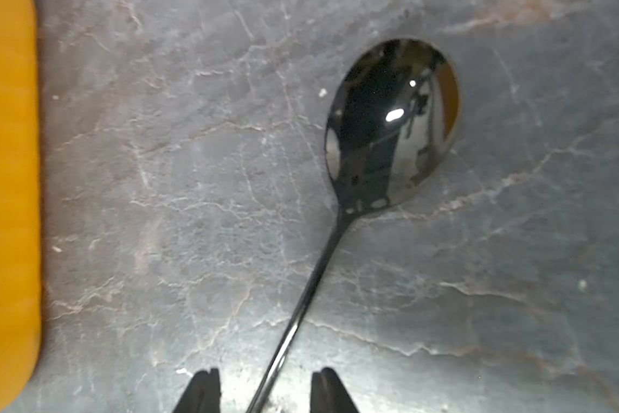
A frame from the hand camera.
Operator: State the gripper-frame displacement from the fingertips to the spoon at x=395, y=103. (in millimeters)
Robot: 37 millimetres to the right, then 59 millimetres up, then 42 millimetres forward
